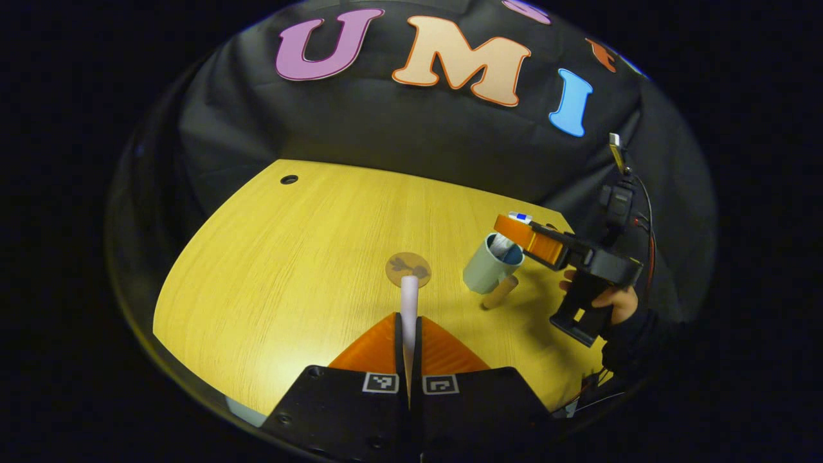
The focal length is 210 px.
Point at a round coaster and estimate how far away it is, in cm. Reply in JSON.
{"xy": [407, 269], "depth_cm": 38.1}
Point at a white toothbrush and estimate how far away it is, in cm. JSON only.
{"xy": [409, 297], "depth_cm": 13.7}
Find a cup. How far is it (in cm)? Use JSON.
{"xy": [487, 271], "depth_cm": 33.0}
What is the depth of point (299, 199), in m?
0.461
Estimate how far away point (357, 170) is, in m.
0.621
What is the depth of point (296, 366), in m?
0.199
